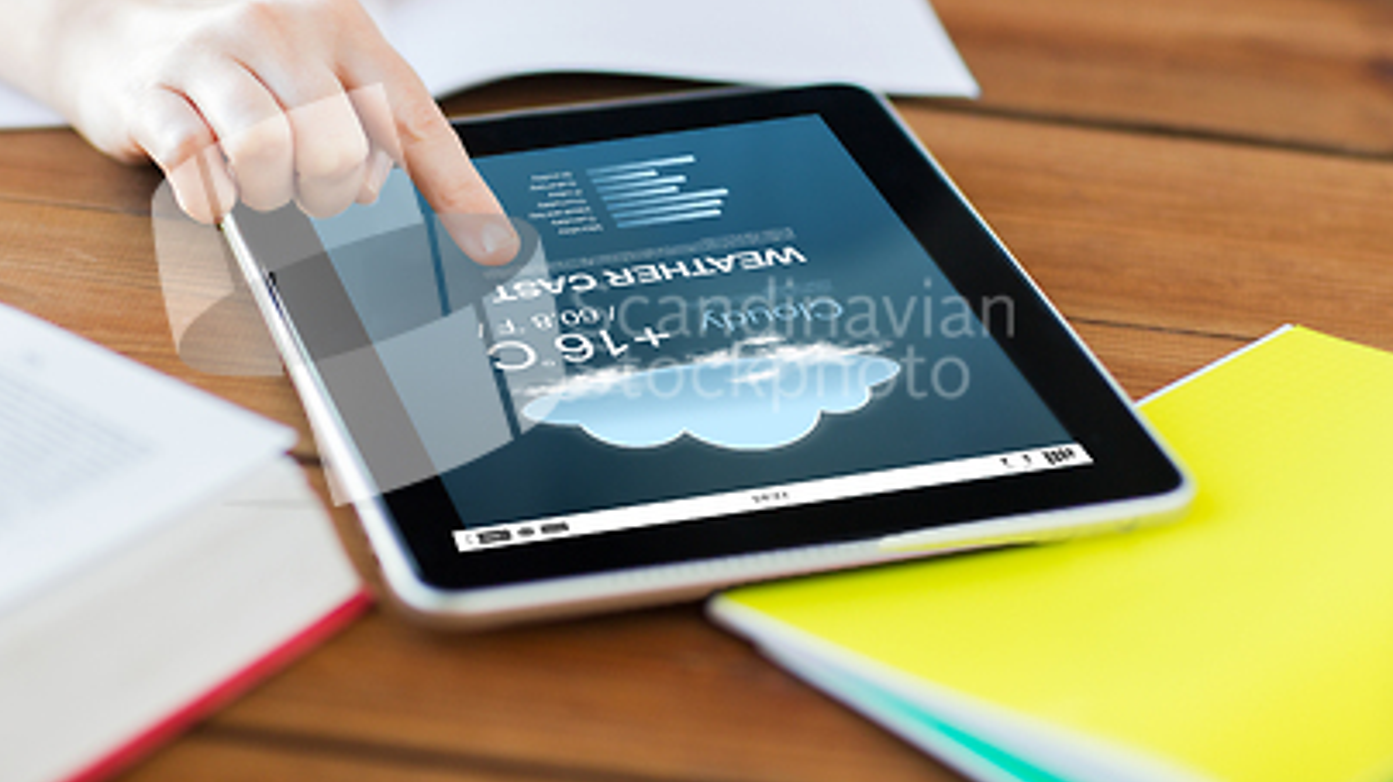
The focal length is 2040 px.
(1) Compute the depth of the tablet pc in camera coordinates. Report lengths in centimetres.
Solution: 49.5 cm, roughly.
